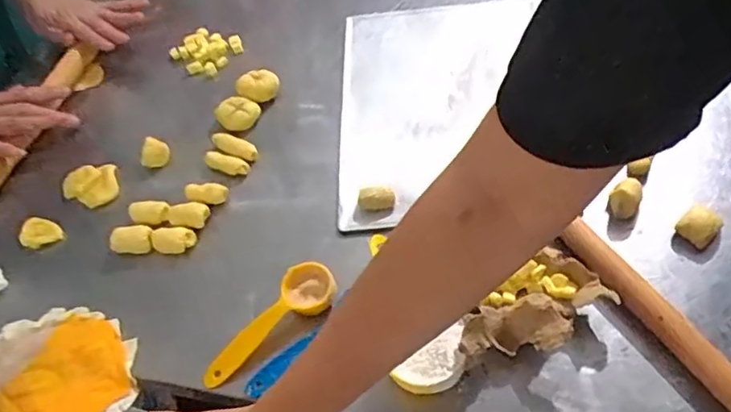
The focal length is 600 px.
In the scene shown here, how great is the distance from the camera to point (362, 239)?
618 millimetres

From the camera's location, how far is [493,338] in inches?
19.49

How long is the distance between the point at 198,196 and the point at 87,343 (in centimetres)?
17.8

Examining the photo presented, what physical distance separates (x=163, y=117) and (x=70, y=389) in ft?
1.166

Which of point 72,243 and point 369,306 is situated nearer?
point 369,306

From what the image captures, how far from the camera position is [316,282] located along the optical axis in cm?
56.6

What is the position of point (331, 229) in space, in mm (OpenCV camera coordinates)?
(-34, 25, 635)

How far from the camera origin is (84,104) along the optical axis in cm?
77.4

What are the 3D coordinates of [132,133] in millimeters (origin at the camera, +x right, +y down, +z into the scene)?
(-282, -88, 776)

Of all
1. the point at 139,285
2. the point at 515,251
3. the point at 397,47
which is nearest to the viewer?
the point at 515,251

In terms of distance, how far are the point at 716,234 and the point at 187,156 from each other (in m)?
0.592

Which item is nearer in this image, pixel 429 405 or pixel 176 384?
pixel 429 405

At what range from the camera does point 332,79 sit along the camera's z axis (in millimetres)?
773

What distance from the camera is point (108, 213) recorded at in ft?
2.266

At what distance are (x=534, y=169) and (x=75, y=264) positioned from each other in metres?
0.501

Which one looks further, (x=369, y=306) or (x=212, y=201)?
(x=212, y=201)

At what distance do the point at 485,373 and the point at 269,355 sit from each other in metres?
0.192

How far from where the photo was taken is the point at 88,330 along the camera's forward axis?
0.590m

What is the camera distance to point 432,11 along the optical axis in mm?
806

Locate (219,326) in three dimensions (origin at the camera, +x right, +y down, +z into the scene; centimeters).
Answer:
(-13.4, 11.2, 57.4)

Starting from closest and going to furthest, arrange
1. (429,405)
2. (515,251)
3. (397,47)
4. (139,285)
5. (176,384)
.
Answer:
(515,251) < (429,405) < (176,384) < (139,285) < (397,47)

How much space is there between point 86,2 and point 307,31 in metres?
0.298

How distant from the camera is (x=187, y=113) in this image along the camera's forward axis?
0.793 meters
